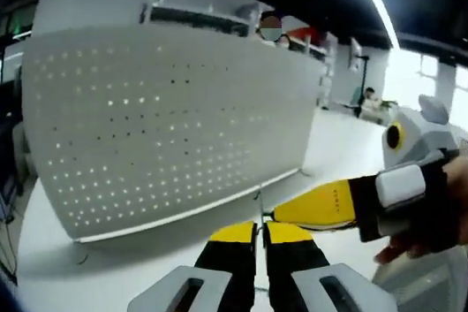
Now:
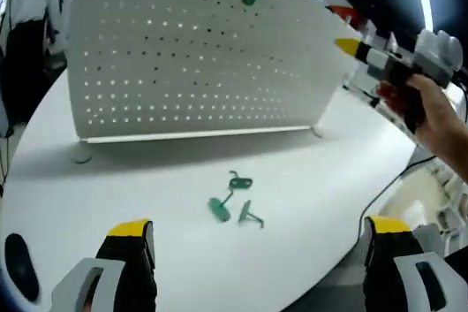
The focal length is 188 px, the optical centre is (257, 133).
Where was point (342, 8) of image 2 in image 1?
[299, 30]
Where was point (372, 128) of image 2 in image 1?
[362, 141]
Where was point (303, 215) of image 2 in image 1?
hidden
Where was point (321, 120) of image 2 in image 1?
[307, 157]
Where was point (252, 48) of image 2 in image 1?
[212, 116]
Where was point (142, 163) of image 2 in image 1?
[139, 255]
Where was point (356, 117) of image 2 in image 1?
[343, 136]
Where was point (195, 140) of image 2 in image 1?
[185, 220]
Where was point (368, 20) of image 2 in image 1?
[327, 33]
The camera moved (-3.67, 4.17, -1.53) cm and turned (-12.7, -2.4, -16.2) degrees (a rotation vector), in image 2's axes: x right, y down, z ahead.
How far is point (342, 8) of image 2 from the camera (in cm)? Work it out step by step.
Match in image 1: (299, 30)
Lens distortion: too large to triangulate
Depth ~ 315.5 cm
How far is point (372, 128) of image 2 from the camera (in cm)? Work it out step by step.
Match in image 1: (362, 141)
Lens distortion: too large to triangulate
Depth ~ 103.2 cm
